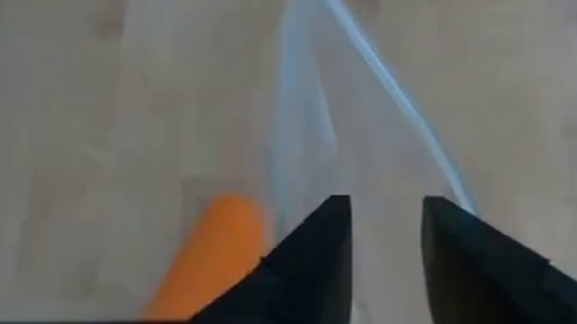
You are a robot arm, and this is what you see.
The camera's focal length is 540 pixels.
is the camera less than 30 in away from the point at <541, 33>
yes
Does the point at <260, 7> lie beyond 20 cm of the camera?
yes
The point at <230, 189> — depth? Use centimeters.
33.1 cm
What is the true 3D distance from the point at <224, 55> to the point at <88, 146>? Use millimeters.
100 mm
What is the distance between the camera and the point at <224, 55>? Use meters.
0.354 m
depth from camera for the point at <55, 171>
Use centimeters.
32.4 cm
